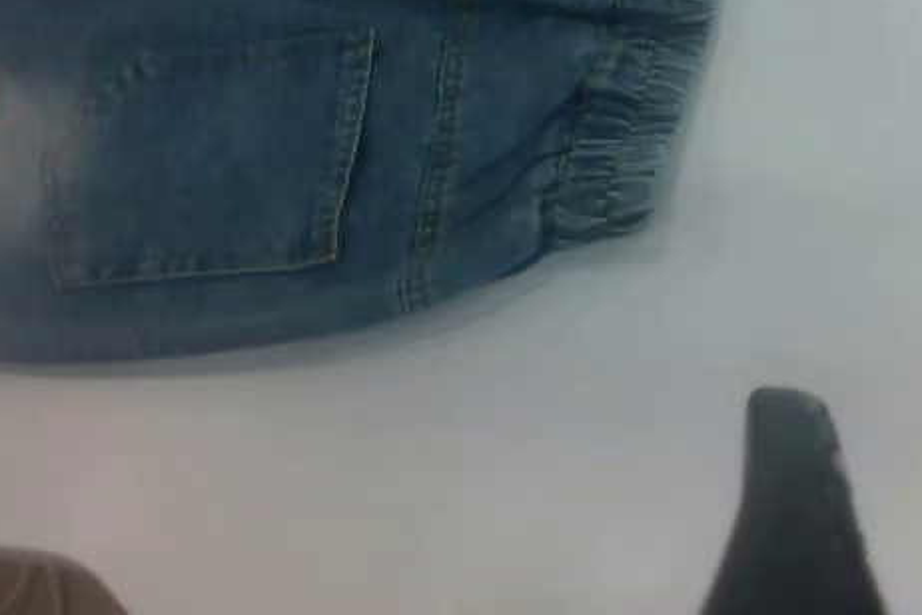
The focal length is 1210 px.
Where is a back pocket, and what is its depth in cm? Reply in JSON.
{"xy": [208, 164], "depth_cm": 50.9}
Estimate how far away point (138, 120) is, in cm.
52.6
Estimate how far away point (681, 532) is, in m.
0.406
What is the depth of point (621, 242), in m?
0.466
